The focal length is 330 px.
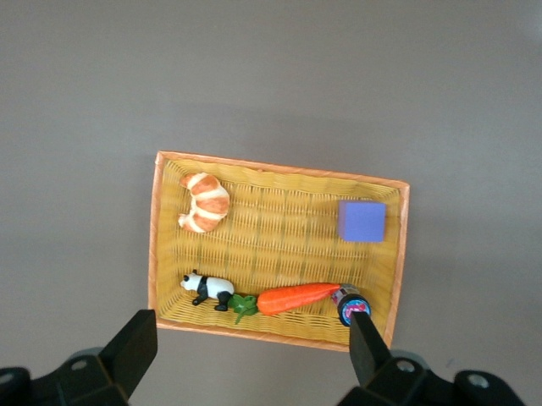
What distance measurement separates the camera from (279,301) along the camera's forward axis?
550 mm

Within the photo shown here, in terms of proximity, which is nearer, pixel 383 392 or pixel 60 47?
pixel 383 392

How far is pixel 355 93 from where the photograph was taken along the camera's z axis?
0.554 m

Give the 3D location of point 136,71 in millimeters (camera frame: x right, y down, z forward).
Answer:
(-233, -231, 556)

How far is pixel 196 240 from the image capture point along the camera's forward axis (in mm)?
574

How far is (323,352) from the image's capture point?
592mm

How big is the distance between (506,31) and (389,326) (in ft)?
1.712

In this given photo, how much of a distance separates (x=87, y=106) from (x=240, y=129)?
0.880ft

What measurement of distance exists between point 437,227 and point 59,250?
67.1 centimetres

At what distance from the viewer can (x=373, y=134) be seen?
559 millimetres

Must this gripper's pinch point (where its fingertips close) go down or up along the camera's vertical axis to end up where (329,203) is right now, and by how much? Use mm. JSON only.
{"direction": "up", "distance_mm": 68}

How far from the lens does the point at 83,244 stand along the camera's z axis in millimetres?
582

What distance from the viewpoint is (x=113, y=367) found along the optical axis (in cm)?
11.3

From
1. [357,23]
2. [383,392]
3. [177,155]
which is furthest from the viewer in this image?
[357,23]

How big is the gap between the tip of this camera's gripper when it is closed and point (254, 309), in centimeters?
41.2

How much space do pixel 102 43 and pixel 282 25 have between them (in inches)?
12.04

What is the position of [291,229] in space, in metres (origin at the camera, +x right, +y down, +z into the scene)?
(0.031, 0.040, 0.571)

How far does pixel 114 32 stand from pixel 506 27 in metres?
0.656

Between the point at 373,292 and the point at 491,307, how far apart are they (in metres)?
0.224

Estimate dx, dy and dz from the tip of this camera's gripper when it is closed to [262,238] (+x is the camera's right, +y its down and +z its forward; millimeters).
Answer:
(-10, -7, 408)

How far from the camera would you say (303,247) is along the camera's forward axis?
1.880ft

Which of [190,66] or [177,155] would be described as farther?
[190,66]

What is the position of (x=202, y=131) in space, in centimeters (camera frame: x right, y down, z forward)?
(-12.2, -12.9, 56.2)

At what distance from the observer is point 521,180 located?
562 mm

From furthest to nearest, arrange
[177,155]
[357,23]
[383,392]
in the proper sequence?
[357,23], [177,155], [383,392]

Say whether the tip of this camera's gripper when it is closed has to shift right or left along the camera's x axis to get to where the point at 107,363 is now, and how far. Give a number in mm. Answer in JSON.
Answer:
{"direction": "left", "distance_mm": 47}
